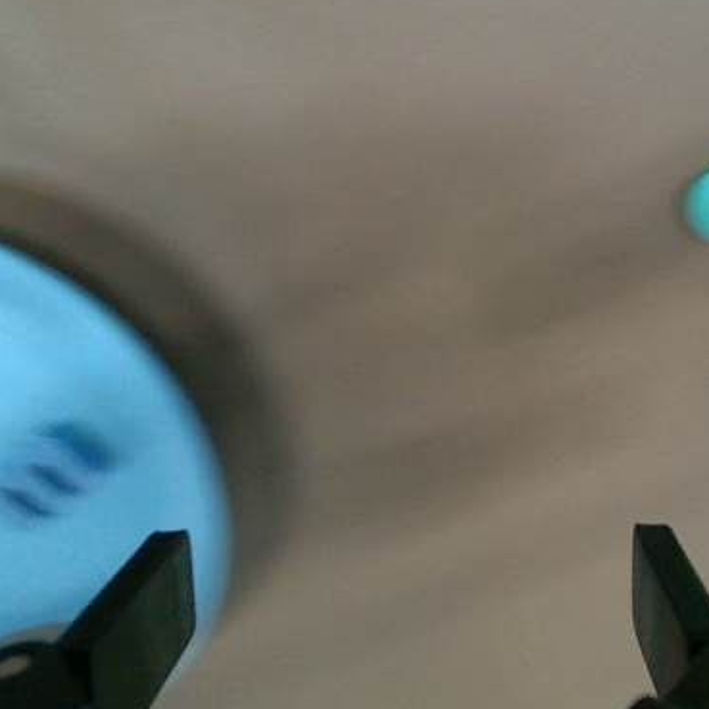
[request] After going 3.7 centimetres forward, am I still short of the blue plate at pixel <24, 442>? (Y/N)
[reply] Y
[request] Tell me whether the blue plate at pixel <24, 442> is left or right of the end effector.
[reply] left
